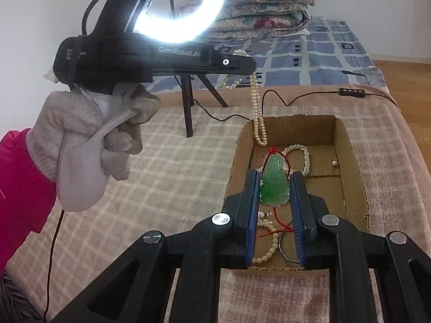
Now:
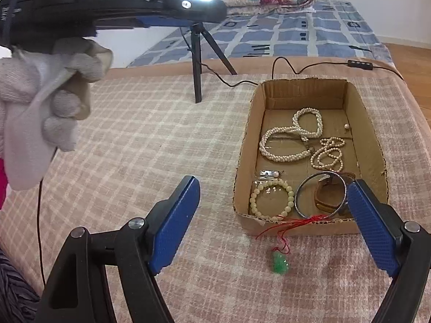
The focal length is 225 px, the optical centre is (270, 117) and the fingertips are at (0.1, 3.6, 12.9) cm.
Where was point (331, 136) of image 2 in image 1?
[318, 174]
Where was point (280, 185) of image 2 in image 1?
[265, 226]
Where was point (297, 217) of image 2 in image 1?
[281, 258]
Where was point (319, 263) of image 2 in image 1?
[302, 301]
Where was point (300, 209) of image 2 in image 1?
[284, 251]
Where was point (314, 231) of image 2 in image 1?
[295, 273]
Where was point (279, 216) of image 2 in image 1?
[263, 257]
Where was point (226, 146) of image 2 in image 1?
[215, 185]
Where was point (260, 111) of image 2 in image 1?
[248, 148]
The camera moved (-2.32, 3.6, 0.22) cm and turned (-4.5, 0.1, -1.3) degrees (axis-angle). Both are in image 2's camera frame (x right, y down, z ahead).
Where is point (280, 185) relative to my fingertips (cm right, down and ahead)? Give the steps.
Match in image 1: (265, 226)
Lens distortion: too large to triangulate
Estimated depth ≈ 29.5 cm
Right of the camera ≈ 1.2 cm
Down from the camera ≈ 9.2 cm
Offset = (right, down, depth) - fingertips = (1.2, 9.2, 29.5) - (0.1, 3.6, 12.9) = (1.1, 5.6, 16.6) cm
Between the fingers? no
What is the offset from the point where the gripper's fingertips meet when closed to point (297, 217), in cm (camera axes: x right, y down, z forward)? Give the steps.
Match in image 1: (281, 258)
Lens distortion: significant, but it mostly cancels in the depth
With the camera's turn undone = (281, 258) rotated by (4.5, -0.1, 1.3) degrees = (277, 235)
Disparity in x = 277 - 297 = -20 px
Pixels from centre = 277 - 270 = 7 px
Depth = (focal length · move right - pixels from centre · move ahead) / disparity = (225 · (-2.32) - 7 · 0.22) / (-20) = (-522 - 1.54) / (-20) = -523.54 / (-20) = 26.2 cm
Right of the camera ≈ 3.4 cm
Down from the camera ≈ 12.5 cm
Offset = (right, down, depth) - fingertips = (3.4, 12.5, 26.2) - (0.1, 3.6, 12.9) = (3.3, 8.9, 13.3) cm
Between the fingers? no
